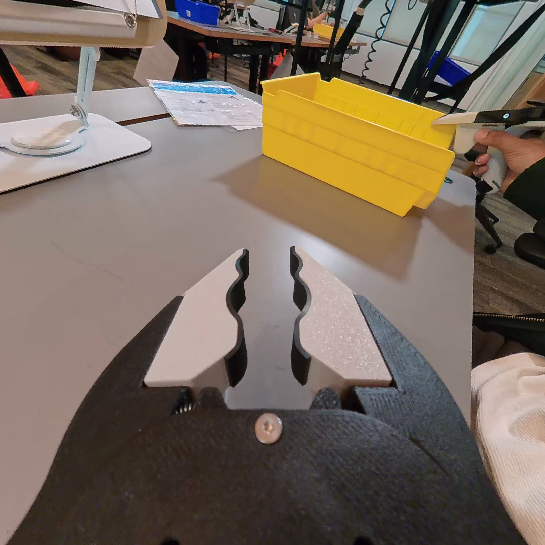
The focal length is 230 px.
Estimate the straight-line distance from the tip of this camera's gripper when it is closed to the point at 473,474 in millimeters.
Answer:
126

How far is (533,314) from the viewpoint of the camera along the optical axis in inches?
11.67

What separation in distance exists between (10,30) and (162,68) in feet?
8.50

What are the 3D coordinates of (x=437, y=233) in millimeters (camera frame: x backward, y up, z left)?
(-340, 58, -246)

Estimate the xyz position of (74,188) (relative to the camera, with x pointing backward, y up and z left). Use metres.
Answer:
(-0.270, 0.100, 0.234)

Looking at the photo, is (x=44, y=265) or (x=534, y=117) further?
(x=534, y=117)

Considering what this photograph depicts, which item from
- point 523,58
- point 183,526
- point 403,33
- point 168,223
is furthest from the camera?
point 403,33

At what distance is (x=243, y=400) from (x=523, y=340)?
14.20 inches

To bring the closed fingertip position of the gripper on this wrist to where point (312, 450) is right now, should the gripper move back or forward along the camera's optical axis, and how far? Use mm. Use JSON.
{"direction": "back", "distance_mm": 106}

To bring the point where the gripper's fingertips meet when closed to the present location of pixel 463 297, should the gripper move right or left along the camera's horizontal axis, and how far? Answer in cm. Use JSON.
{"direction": "right", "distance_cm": 21.9}

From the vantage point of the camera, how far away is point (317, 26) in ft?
10.89

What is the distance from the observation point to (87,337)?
167mm

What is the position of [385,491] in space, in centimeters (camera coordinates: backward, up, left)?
(-4.2, -4.0, -2.1)

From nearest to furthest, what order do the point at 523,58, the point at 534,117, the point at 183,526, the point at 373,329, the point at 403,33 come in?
the point at 183,526
the point at 373,329
the point at 534,117
the point at 523,58
the point at 403,33

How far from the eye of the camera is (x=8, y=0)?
0.18 m

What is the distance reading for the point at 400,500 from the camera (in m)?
0.04

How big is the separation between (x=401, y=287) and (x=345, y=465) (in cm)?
24.8

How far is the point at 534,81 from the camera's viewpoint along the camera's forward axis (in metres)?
2.48

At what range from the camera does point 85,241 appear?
0.22 m

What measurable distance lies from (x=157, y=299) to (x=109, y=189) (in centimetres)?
18.1

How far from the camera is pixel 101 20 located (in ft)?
0.74

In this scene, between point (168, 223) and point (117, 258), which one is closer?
point (117, 258)

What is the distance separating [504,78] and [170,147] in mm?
6237

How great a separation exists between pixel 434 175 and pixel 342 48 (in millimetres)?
3895

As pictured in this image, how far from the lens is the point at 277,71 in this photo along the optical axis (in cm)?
269.6

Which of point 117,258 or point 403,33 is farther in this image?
point 403,33

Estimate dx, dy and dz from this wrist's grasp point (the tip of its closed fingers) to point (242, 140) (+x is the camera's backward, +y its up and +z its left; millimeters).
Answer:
(-289, 241, 57)
